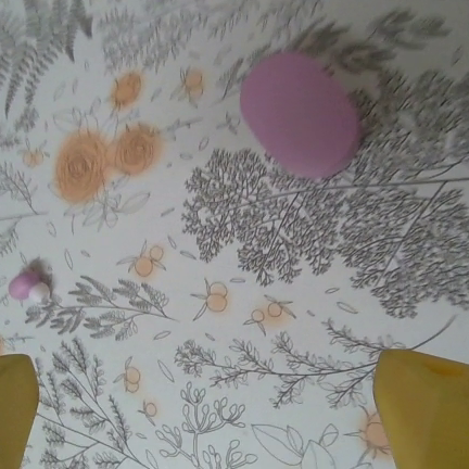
Operator: To tow the pinkish-purple earbud seen at x=29, y=284 toward the nearer side edge of the picture, do you pull it right?
(1) yes
(2) no
Robot: (2)
Operator: Suppose a toy car drives from the pinkish-purple earbud seen at x=29, y=284 straight to the photo's right side. Does it have to cross the middle of the photo?
(1) no
(2) yes
Robot: (2)
